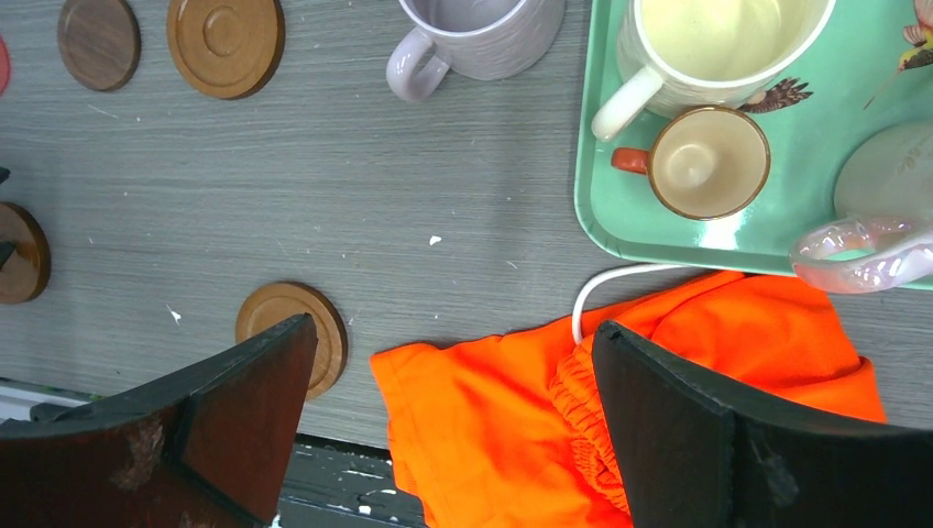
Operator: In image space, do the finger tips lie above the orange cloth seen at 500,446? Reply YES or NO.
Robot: YES
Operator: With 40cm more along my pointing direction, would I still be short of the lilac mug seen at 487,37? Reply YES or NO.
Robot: NO
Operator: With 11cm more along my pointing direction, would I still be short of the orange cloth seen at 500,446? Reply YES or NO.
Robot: NO
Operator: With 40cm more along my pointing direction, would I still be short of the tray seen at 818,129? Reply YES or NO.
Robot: NO
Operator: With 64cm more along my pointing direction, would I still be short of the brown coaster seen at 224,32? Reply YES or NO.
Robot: NO
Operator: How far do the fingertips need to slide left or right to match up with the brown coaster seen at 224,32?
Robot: left 19.4cm
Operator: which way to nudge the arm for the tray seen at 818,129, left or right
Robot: right
